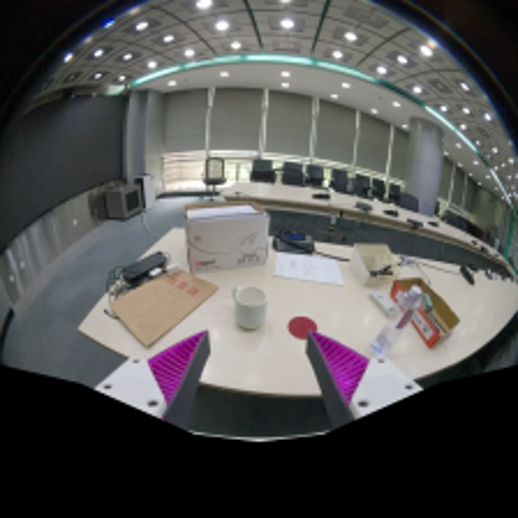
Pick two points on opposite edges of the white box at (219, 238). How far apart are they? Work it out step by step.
Real span ~ 31.1 cm
Edge pixels: (186, 238), (267, 238)
Apparent span = 267 - 186 = 81 px
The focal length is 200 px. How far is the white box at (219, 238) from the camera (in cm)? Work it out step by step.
Distance from the camera = focal length * real span / apparent span = 200 * 31.1 / 81 = 76.8 cm
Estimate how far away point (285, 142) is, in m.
4.61
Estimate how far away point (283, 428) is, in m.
0.82
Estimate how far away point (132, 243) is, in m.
2.59
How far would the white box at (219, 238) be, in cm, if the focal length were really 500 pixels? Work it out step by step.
Distance from the camera = focal length * real span / apparent span = 500 * 31.1 / 81 = 192.0 cm
